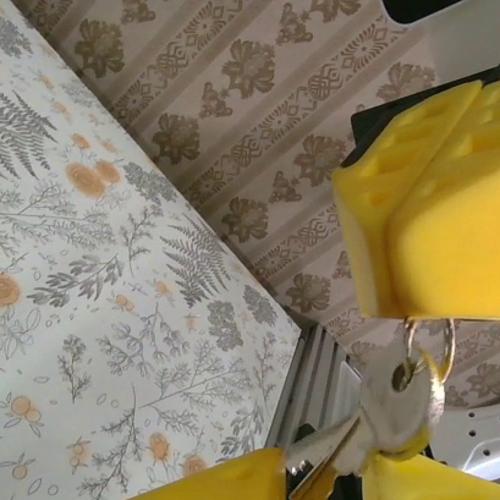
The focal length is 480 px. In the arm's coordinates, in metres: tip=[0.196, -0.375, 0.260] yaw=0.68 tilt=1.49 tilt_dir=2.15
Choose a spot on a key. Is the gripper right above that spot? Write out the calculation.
Key: pixel (400, 404)
Where the gripper would land: (325, 468)
Offset right in the image ≈ -0.008 m, after correcting for the viewing angle (in raw pixels, the point is right of the landing spot)
Offset up in the image ≈ -0.004 m
Image right, in the arm's axes = (cos(yaw), sin(yaw)) = (cos(0.68), sin(0.68)) = (0.778, 0.629)
Image up, in the arm's axes = (-sin(yaw), cos(yaw)) = (-0.629, 0.778)
Move = offset right × image right + offset up × image up = -0.008 × (0.778, 0.629) + (-0.004) × (-0.629, 0.778) = (-0.004, -0.008) m
Goal = tip + move = (0.196, -0.375) + (-0.004, -0.008) = (0.192, -0.383) m
Length of the move = √((-0.004)² + (-0.008)²) = 0.009 m
Lined up (within 0.02 m)? 0.009 < 0.02, so yes
